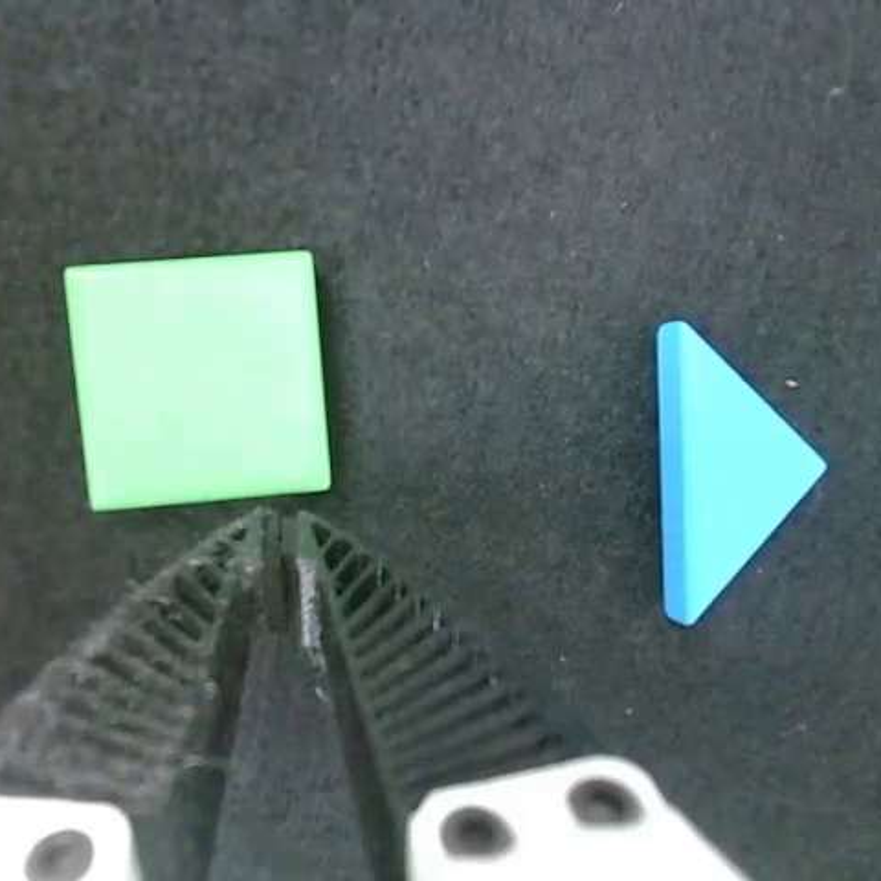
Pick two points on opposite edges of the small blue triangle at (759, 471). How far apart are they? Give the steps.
True size ~ 2.5 cm
Endpoints: (660, 474), (827, 469)
Apparent size = sqrt((827 - 660)**2 + (474 - 469)**2) = 167 px
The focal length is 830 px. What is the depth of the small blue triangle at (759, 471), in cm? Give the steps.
Depth = focal length * true size / apparent size = 830 * 2.5 / 167 = 12.4 cm
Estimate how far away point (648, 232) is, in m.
0.135
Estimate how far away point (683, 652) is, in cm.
14.2
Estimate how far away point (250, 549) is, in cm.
11.9
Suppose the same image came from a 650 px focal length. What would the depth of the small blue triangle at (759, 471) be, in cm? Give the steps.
Depth = focal length * true size / apparent size = 650 * 2.5 / 167 = 9.7 cm
